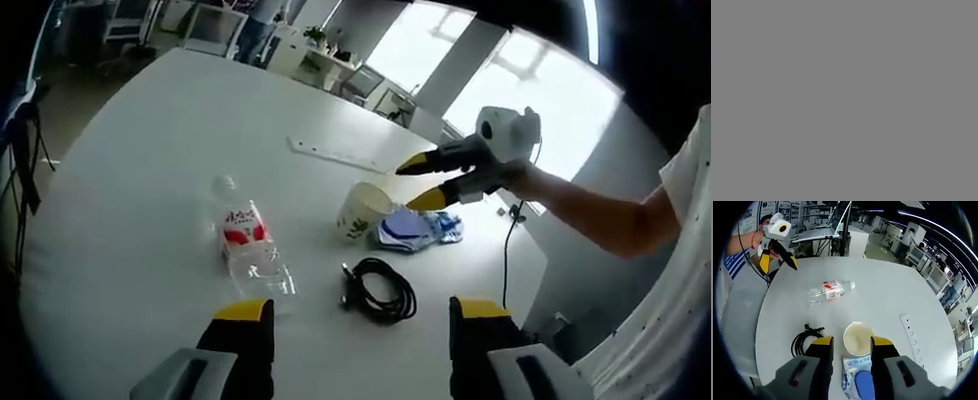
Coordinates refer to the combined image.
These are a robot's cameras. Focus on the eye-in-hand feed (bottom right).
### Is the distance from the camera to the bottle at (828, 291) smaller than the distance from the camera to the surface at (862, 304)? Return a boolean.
True

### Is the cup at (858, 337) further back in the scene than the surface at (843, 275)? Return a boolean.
False

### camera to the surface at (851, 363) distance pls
17.4 centimetres.

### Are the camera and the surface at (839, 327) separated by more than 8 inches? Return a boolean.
True

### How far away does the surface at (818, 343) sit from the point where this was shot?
8.0 centimetres.

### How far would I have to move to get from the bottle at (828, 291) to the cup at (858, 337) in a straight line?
16.4 centimetres.

